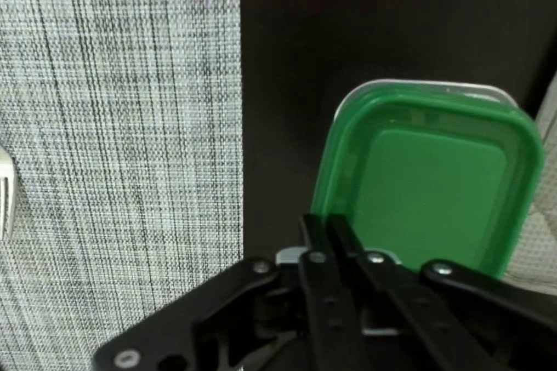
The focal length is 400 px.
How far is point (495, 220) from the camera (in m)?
0.171
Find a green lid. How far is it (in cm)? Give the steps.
Position in the image: (432, 160)
Edge pixels: (322, 157), (530, 201)
Size in the image = sqrt((530 - 322)^2 + (201 - 157)^2) = 213 px
True size ≈ 8.7 cm
Depth = focal length * true size / size in the image = 400 * 8.7 / 213 = 16.3 cm
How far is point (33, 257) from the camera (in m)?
0.281
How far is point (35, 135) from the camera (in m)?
0.239
